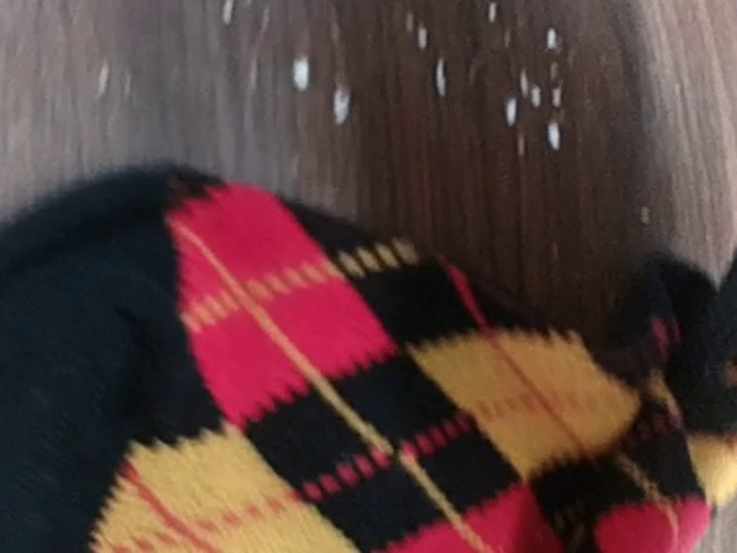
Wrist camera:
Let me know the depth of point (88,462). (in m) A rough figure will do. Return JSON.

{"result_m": 0.09}

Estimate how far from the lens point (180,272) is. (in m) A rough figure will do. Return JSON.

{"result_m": 0.10}

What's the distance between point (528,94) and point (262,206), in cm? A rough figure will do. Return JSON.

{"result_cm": 7}

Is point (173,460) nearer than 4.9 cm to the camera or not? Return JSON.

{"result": false}

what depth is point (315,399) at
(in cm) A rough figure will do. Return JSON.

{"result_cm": 11}

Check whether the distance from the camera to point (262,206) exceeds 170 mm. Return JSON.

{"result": false}

